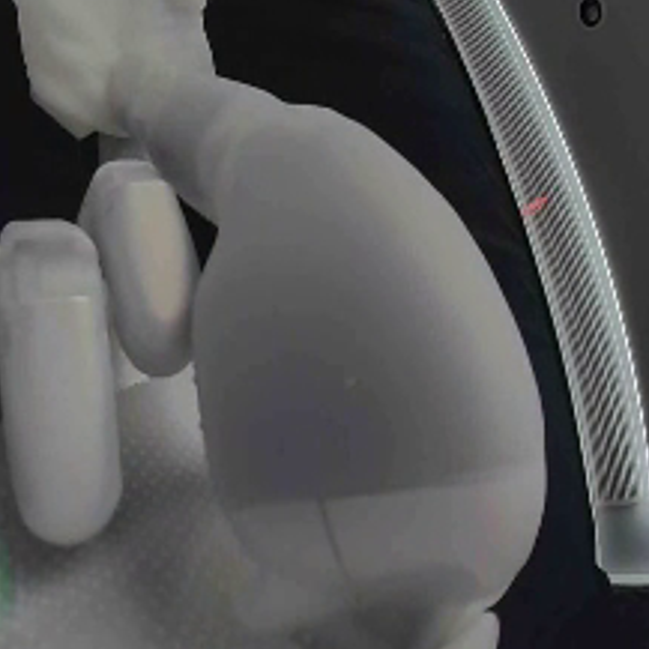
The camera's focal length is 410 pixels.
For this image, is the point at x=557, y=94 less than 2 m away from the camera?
Yes
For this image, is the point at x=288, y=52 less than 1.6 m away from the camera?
Yes
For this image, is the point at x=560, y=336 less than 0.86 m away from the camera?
No
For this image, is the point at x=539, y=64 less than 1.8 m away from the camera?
Yes
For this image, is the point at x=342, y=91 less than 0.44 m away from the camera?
No
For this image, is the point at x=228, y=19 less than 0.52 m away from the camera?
No
